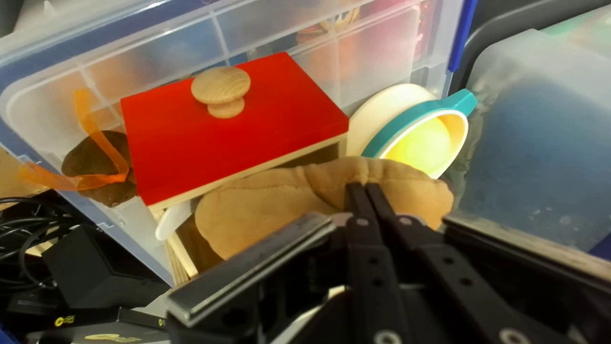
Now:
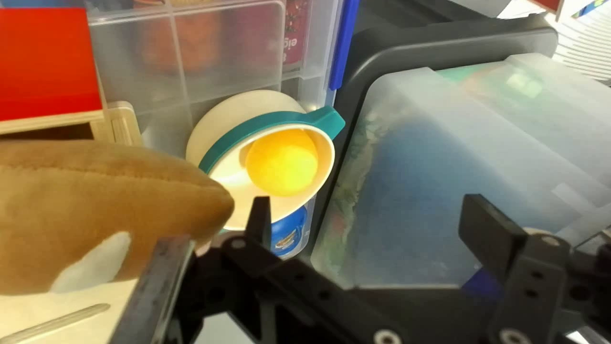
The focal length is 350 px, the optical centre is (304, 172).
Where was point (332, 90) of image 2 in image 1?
[451, 71]
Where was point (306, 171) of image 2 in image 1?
[442, 149]
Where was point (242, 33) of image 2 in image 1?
[384, 40]
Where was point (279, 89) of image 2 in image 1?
[408, 80]
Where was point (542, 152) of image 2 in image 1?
out of view
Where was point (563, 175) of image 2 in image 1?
out of view
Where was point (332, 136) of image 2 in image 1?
[467, 115]
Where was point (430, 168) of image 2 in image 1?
[553, 129]
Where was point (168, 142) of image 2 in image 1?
hidden
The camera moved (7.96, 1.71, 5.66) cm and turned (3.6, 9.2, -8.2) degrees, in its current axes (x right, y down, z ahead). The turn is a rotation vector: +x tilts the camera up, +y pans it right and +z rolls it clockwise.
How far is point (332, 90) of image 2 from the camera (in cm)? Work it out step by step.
In image 1: (451, 71)
Lens distortion: small
With the camera's turn undone = (451, 71) rotated by (-3.6, -9.2, 8.2) degrees = (397, 116)
Parallax in x = 397 - 332 = 65 px
Pixels from centre = 397 - 304 = 93 px
Depth = (focal length * move right - pixels from centre * move ahead) / parallax = (350 * 7.96 - 93 * 5.66) / 65 = (2786 - 526.38) / 65 = 2259.62 / 65 = 34.8 cm
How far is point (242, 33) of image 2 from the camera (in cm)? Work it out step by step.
In image 1: (384, 40)
Lens distortion: small
With the camera's turn undone = (384, 40) rotated by (-3.6, -9.2, 8.2) degrees = (341, 76)
Parallax in x = 341 - 242 = 99 px
Pixels from centre = 341 - 304 = 37 px
Depth = (focal length * move right - pixels from centre * move ahead) / parallax = (350 * 7.96 - 37 * 5.66) / 99 = (2786 - 209.42) / 99 = 2576.58 / 99 = 26.0 cm
